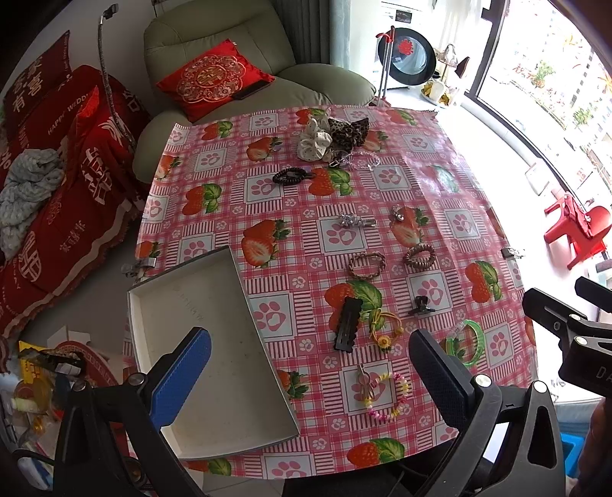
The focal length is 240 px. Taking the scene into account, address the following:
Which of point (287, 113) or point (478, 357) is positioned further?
point (287, 113)

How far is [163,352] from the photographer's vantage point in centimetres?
30.2

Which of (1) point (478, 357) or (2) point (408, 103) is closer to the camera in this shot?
(1) point (478, 357)

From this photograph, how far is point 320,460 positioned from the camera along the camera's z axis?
24.3 centimetres

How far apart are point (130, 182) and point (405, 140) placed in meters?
1.010

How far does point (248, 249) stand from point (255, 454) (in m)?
0.324

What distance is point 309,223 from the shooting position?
0.394 metres

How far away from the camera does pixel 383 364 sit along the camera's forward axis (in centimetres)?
29.9

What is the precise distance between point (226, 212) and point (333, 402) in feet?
1.189

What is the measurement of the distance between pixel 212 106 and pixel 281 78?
1.347ft

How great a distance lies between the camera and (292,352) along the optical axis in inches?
12.24

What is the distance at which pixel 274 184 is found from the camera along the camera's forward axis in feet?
1.414

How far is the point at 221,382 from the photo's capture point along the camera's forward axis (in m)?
0.287

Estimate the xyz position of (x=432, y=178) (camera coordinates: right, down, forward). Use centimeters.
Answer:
(26.7, -18.0, 43.9)

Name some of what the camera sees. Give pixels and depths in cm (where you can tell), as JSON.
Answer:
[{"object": "black coiled tie", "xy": [291, 176]}, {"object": "shallow white rectangular tray", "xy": [172, 306], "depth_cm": 33.4}, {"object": "white spotted scrunchie", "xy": [316, 143], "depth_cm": 43.0}, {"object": "pastel beaded bracelet", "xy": [386, 394]}, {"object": "desk", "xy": [383, 184], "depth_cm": 43.0}, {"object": "yellow elastic tie", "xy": [384, 325]}]

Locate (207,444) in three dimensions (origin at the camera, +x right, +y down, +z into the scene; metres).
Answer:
(-0.150, 0.271, 0.247)

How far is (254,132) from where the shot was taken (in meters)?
0.510

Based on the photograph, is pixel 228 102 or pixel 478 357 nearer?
pixel 478 357
